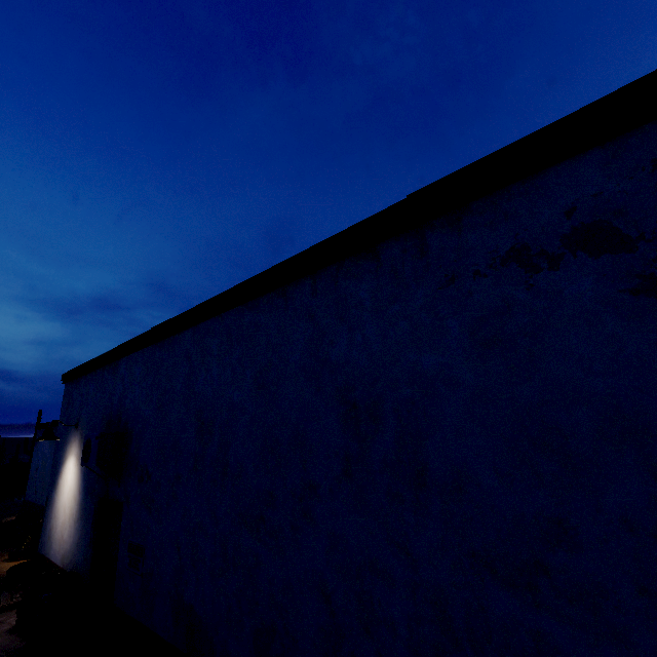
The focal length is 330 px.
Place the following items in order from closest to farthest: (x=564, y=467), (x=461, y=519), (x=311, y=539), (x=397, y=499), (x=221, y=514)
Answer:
(x=564, y=467)
(x=461, y=519)
(x=397, y=499)
(x=311, y=539)
(x=221, y=514)

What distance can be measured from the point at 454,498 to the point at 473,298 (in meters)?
1.43

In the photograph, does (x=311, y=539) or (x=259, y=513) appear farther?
(x=259, y=513)

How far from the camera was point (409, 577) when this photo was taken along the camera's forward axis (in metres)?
2.38

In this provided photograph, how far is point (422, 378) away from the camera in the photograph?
2590mm

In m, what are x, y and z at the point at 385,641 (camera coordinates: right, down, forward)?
(0.42, 2.29, 2.40)

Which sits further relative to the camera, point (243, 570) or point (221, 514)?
point (221, 514)

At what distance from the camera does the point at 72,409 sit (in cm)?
823

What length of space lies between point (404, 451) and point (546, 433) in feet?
3.20

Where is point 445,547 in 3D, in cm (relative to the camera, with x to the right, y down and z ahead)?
(80, 151, 226)

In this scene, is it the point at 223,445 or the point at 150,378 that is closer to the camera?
the point at 223,445

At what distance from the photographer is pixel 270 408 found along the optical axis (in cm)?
364

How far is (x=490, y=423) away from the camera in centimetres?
223

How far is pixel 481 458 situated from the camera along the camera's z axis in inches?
87.4

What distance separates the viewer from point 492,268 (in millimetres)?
2406

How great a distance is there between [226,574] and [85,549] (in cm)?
447

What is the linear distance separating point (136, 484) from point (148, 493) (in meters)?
0.49

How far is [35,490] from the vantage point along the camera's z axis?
1480 cm

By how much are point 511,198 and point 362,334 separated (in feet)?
5.13

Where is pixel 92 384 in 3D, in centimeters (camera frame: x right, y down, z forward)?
(-543, 129, 758)

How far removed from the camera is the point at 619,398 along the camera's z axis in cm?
184

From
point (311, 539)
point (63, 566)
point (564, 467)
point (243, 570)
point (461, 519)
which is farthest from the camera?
point (63, 566)

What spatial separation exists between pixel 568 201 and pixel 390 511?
2548 mm
